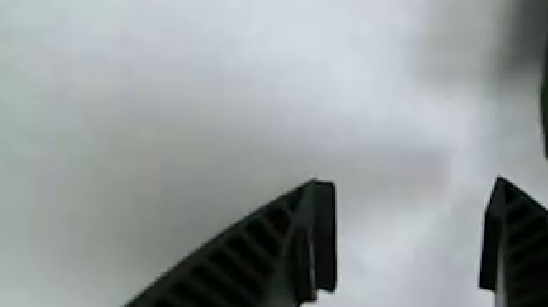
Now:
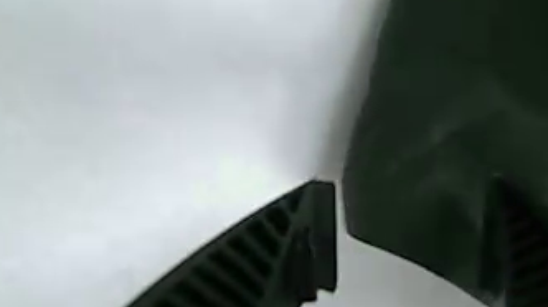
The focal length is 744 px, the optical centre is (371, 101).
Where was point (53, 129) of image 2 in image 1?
[209, 116]
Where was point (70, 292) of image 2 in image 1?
hidden
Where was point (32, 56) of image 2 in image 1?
[153, 37]
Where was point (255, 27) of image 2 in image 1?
out of view
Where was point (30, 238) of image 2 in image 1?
hidden
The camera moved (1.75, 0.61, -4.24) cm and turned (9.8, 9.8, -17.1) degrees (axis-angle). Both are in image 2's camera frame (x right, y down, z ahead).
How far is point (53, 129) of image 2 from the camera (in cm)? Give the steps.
In image 1: (209, 116)
Lens distortion: small
With the camera's turn undone = (209, 116) rotated by (-9.8, -9.8, 17.1) degrees = (51, 176)
Shift in y = 176 - 129 = 47 px
Pixels from centre = 176 - 101 = 75 px
Depth = (focal length * move down - pixels from centre * move ahead) / shift = (744 * 0.61 - 75 * (-4.24)) / 47 = (453.84 - (-318)) / 47 = 771.84 / 47 = 16.4 cm
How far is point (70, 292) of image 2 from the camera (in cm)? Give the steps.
In image 1: hidden, so can't triangulate
Estimated depth ~ 17.3 cm
